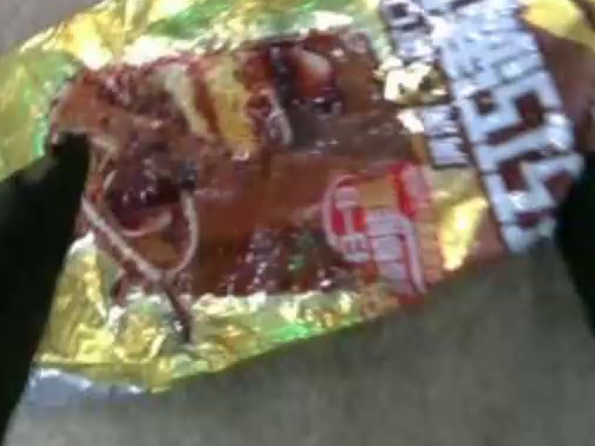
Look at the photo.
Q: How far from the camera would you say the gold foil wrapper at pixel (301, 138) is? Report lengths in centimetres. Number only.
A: 12.7
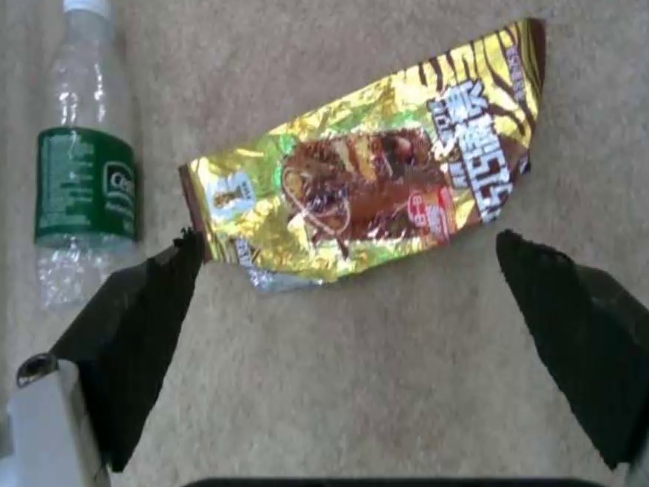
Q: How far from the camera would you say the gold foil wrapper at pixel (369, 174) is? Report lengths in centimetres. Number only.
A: 19.3
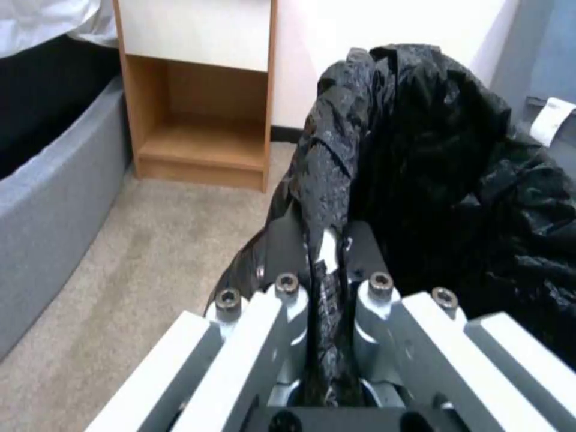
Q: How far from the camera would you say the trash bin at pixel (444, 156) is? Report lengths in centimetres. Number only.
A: 19.3
